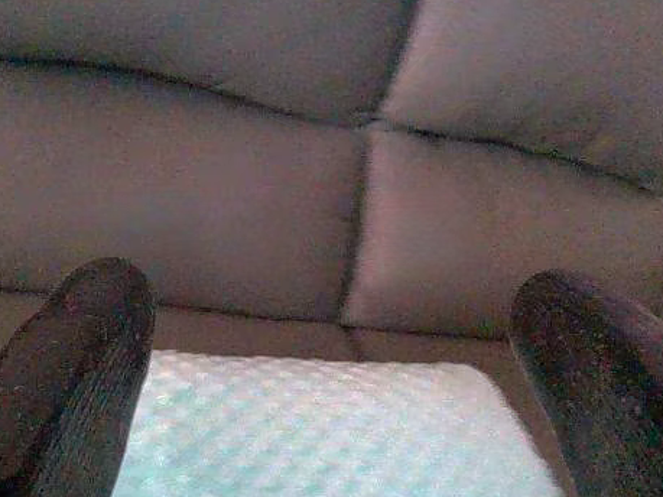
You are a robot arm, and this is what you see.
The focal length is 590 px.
- How far are pixel (x=445, y=130) and pixel (x=178, y=195) from each other?
A) 20 centimeters
B) 12 centimeters
C) 64 centimeters
D) 36 centimeters
- D
- Give me the range from the camera to pixel (x=178, y=195).
A) 31 centimeters
B) 66 centimeters
- B
- Depth-wise, which is further back, pixel (x=574, y=480) or pixel (x=408, y=113)?
A) pixel (x=574, y=480)
B) pixel (x=408, y=113)
- B
- How far into the scene is pixel (x=140, y=139), counting from the camera?
A) 64 centimeters
B) 127 centimeters
C) 251 centimeters
D) 33 centimeters
- A
- Find the depth of pixel (x=445, y=130).
A) 78 centimeters
B) 316 centimeters
C) 157 centimeters
- A
- Is the camera closer to pixel (x=39, y=169) than to pixel (x=464, y=64)?
A) No
B) Yes
- B
- How far is pixel (x=464, y=64) to pixel (x=140, y=139)?
A) 7 centimeters
B) 22 centimeters
C) 40 centimeters
D) 12 centimeters
- C
